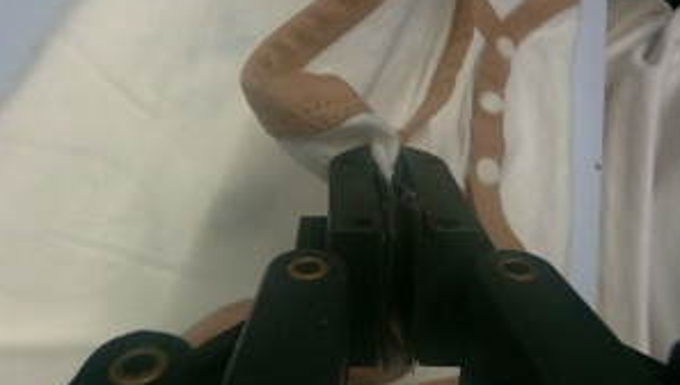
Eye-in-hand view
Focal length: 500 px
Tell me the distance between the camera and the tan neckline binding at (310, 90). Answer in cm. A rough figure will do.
10 centimetres, roughly.
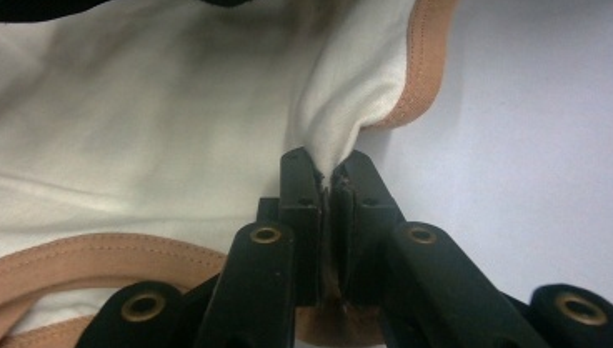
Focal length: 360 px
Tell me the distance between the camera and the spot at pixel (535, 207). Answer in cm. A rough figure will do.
14 centimetres, roughly.
